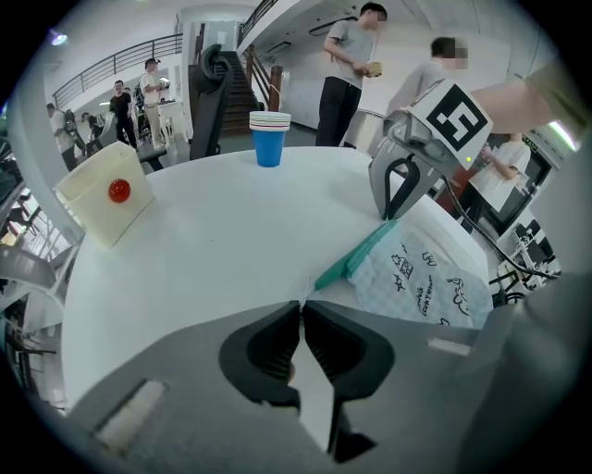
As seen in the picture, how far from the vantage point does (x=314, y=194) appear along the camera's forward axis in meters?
0.212

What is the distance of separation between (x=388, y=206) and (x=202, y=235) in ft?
0.786

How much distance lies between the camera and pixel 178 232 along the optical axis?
0.133 meters

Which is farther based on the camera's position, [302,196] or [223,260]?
[302,196]

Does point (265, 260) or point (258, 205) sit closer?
point (265, 260)

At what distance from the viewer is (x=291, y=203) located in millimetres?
191

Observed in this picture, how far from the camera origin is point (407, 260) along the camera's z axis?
0.130m

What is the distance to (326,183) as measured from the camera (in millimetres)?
244

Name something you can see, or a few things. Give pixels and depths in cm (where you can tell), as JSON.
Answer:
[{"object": "red ball", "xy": [119, 191]}, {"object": "pouch", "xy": [421, 273], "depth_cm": 11.8}]

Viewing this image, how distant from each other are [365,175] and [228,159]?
32.5 cm

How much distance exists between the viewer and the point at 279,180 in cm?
22.8

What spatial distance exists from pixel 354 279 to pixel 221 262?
12.2 cm

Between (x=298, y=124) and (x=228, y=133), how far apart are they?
209.5 centimetres

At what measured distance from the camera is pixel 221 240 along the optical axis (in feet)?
0.446

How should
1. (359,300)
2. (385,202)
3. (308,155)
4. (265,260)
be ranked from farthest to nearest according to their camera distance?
(308,155)
(385,202)
(265,260)
(359,300)

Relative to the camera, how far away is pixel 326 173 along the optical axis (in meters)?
0.276

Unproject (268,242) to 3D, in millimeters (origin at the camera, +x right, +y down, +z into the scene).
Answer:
(-30, 9, 143)

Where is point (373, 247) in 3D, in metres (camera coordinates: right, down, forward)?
(0.079, 0.015, 0.134)
